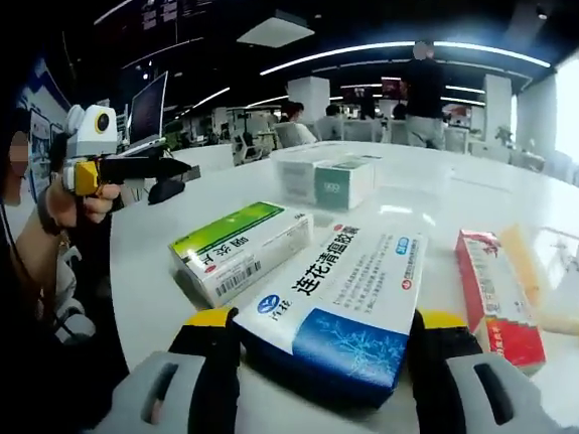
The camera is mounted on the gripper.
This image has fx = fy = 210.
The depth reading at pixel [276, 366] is 4 inches.
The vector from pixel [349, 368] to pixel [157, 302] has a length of 6 inches.
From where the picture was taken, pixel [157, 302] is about 6 inches away.
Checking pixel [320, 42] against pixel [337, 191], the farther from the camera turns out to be pixel [320, 42].
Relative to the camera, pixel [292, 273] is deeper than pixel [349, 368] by 2 inches.
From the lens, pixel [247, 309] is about 4 inches away.
